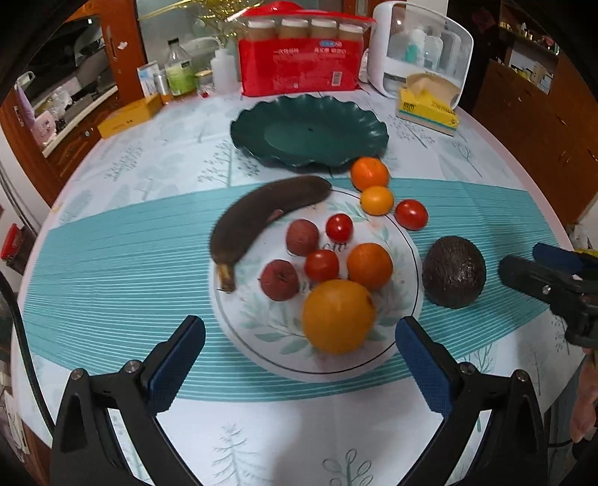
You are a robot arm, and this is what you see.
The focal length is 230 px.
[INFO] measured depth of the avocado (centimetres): 14.7
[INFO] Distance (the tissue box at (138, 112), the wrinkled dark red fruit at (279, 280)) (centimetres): 58.8
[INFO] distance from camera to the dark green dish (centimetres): 32.1
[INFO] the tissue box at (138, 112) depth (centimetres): 39.5
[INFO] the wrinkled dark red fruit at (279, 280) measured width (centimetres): 2.9
